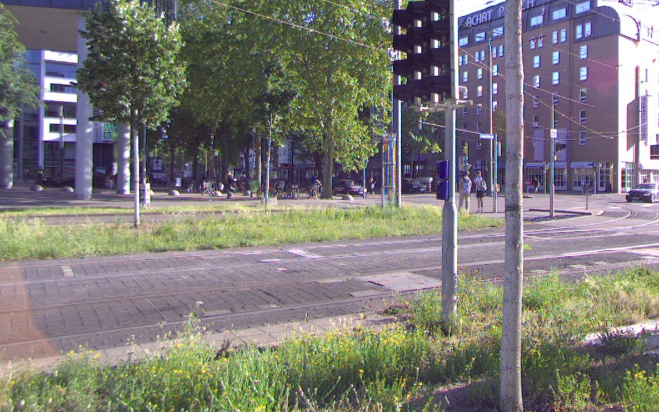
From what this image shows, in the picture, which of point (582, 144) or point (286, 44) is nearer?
point (286, 44)

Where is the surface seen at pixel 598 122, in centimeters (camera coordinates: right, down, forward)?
(3456, -1024, 6709)

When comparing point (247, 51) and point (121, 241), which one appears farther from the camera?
point (247, 51)

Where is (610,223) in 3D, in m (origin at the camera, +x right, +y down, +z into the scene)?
(9.49, 0.59, 17.77)

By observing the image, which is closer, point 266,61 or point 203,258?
point 203,258

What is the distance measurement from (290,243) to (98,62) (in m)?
7.41

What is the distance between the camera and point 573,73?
230 feet

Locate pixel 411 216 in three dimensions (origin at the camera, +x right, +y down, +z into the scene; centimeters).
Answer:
(282, 32, 1860)

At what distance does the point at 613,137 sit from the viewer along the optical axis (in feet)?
214

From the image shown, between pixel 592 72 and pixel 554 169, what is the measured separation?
44.5ft

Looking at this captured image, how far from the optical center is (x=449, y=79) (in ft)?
17.1

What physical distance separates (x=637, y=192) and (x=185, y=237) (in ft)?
118

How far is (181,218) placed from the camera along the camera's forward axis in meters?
17.1

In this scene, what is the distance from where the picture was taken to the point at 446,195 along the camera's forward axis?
19.0ft

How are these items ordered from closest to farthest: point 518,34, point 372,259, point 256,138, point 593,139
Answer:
point 518,34, point 372,259, point 256,138, point 593,139

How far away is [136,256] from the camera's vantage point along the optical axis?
10935mm

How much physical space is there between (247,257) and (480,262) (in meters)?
4.41

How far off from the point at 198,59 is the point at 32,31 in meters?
10.1

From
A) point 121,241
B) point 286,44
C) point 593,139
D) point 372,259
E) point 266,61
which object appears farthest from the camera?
point 593,139

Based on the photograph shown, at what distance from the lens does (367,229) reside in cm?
1525

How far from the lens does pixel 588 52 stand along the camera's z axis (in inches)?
2671

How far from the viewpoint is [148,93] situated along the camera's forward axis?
1451cm

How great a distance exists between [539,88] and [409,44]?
76404 mm
